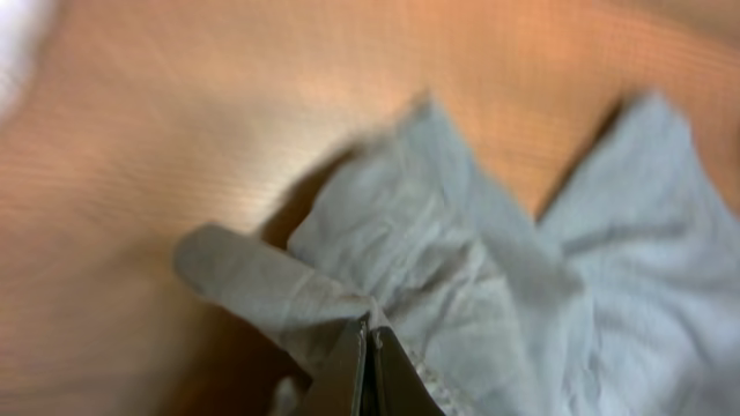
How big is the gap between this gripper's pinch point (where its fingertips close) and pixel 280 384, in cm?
16.1

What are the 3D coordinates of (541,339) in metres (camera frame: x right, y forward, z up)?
(0.127, 0.279, -0.097)

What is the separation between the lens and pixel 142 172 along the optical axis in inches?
8.34

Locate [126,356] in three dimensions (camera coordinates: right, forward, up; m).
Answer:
(-0.135, 0.204, -0.081)

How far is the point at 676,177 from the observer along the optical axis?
333mm

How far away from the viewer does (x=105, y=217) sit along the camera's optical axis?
20.5 cm

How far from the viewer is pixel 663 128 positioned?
0.336m

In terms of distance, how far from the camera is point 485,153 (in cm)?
28.9

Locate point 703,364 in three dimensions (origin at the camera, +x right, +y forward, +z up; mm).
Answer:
(307, 344, -144)

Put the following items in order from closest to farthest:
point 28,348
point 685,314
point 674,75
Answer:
point 28,348
point 685,314
point 674,75

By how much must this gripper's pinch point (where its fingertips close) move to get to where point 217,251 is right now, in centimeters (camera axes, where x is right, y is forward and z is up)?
(-7.2, 8.3, 1.4)

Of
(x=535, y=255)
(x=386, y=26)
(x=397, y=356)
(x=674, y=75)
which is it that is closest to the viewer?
(x=397, y=356)

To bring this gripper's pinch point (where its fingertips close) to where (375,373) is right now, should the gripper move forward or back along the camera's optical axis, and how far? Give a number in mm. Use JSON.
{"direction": "back", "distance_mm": 20}

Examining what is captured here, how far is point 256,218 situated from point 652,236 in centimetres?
32.9

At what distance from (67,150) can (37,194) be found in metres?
0.027

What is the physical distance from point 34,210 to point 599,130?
0.408 meters

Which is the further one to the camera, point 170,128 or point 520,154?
point 520,154

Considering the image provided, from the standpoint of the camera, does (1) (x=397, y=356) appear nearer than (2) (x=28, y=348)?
Yes

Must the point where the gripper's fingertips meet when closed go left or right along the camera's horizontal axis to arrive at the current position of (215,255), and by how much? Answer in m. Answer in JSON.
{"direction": "left", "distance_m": 0.072}

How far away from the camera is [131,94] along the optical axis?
0.212 meters

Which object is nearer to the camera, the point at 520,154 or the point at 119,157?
the point at 119,157

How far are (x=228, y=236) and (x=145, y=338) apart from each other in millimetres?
85

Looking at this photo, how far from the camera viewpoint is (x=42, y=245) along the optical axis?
195 millimetres

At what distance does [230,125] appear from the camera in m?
0.229

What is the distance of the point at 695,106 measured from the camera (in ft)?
1.231

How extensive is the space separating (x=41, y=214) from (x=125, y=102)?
2.90 inches

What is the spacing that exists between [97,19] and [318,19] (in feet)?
0.417
